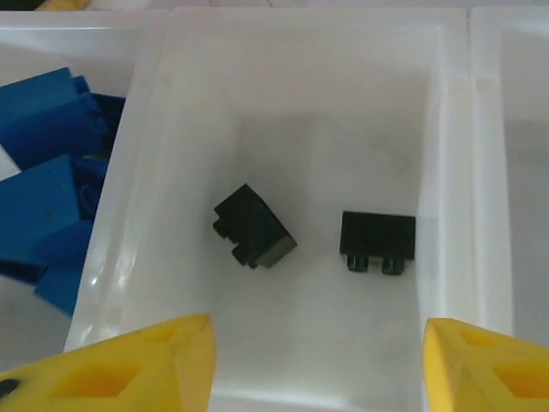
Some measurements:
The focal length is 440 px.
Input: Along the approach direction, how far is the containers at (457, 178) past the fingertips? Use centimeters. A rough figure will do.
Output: I'd say 6 cm.
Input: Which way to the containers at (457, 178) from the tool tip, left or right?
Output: Easy: right.
